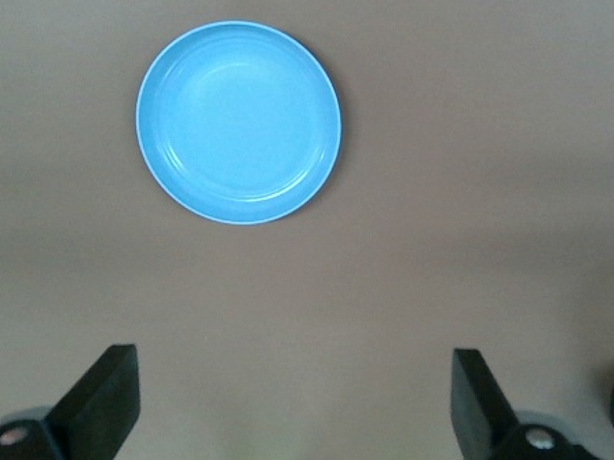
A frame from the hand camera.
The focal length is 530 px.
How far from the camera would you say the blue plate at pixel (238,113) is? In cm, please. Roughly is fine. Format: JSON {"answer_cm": 53}
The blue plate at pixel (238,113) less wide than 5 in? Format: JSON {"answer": false}
